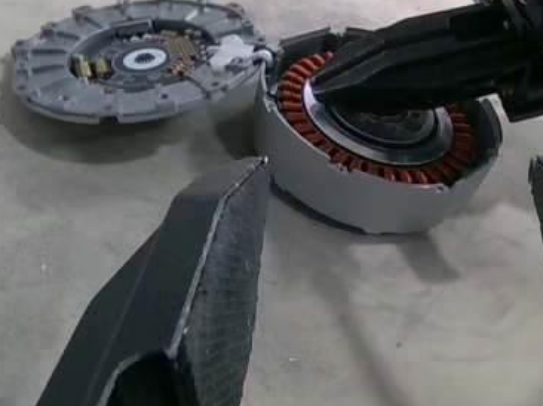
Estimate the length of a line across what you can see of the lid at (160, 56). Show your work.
Actual size ≈ 8.6 cm
Endpoints: (12, 79), (264, 40)
Apparent size = √((264 - 12)² + (79 - 40)²) = 255 px
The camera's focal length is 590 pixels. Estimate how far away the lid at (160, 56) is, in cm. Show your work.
Distance = focal length × actual size / apparent size = 590 × 8.6 / 255 = 19.9 cm
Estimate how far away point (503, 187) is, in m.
0.233
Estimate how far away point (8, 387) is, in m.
0.130
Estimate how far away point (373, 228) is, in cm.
19.3
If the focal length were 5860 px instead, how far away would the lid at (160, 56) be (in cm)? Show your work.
Distance = focal length × actual size / apparent size = 5860 × 8.6 / 255 = 197.6 cm
